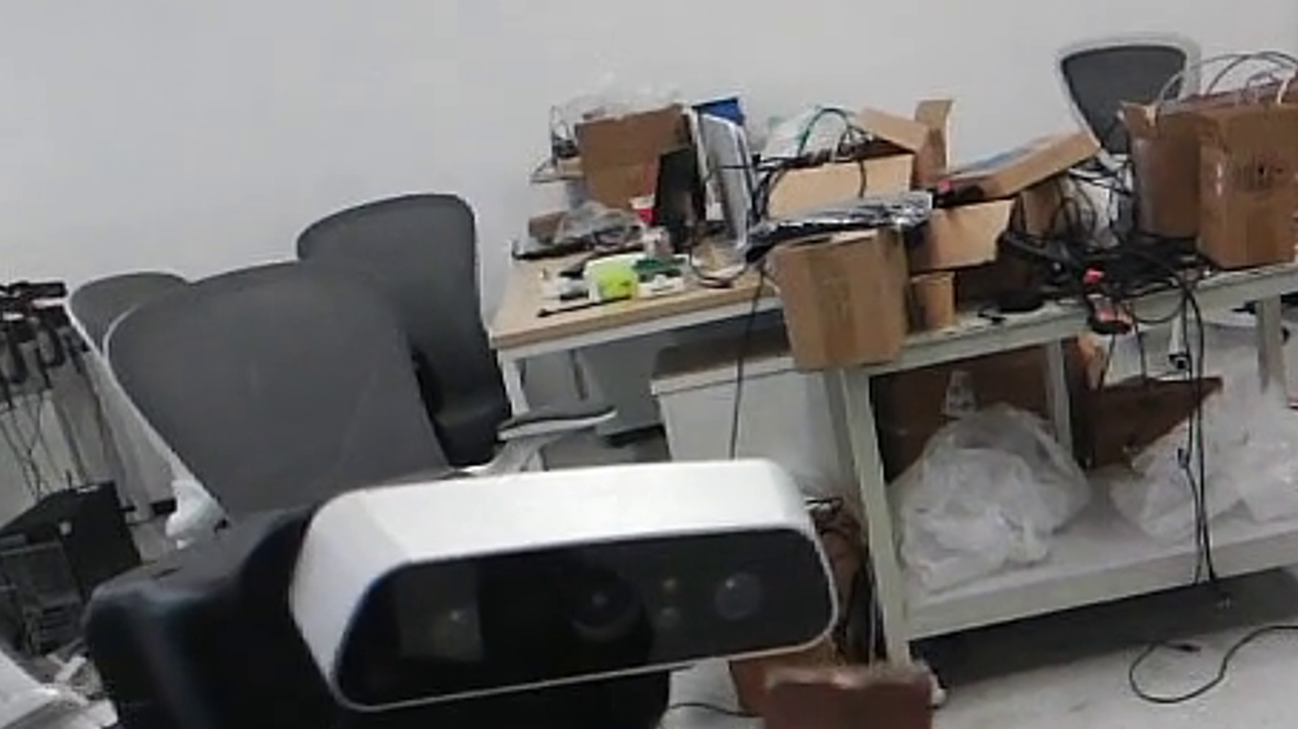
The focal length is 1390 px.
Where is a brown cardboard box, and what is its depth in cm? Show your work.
Location: (624, 144)
Edges: (629, 116), (642, 200)
Apparent size = √((642 - 629)² + (200 - 116)²) = 85 px
Actual size ≈ 20.4 cm
Distance from the camera = focal length × actual size / apparent size = 1390 × 20.4 / 85 = 333.6 cm
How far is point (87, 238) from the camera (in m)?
3.474
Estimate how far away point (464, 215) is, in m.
3.416
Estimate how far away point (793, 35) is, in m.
3.522
